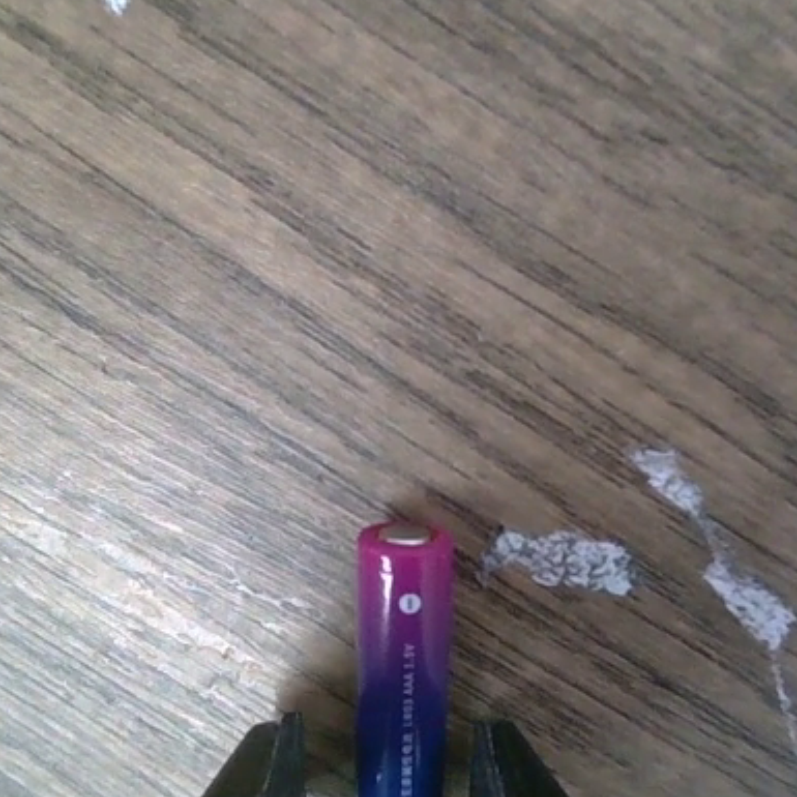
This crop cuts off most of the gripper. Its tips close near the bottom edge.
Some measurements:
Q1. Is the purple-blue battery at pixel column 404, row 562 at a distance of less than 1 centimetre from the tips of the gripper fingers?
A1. no

